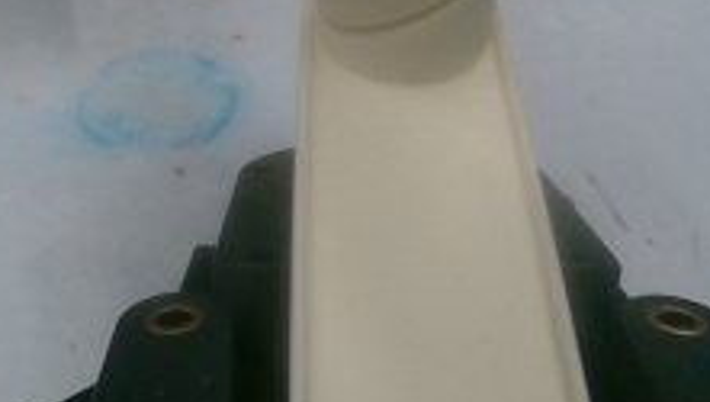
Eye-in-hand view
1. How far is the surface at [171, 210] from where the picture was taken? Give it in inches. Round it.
The camera is 7 inches from the surface at [171, 210].
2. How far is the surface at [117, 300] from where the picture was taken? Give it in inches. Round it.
The camera is 7 inches from the surface at [117, 300].
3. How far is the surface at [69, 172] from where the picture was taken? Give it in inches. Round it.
The camera is 8 inches from the surface at [69, 172].
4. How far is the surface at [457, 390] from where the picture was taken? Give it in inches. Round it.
The camera is 3 inches from the surface at [457, 390].
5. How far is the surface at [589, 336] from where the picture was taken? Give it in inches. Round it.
The camera is 3 inches from the surface at [589, 336].
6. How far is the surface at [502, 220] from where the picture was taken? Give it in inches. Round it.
The camera is 3 inches from the surface at [502, 220].
